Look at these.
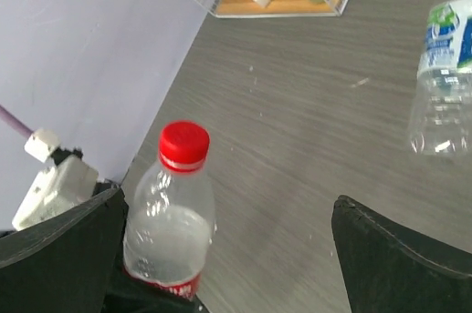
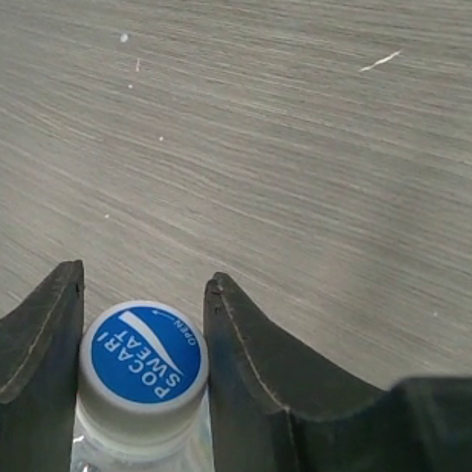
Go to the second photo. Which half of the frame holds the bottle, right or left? Left.
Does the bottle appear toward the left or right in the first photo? Right.
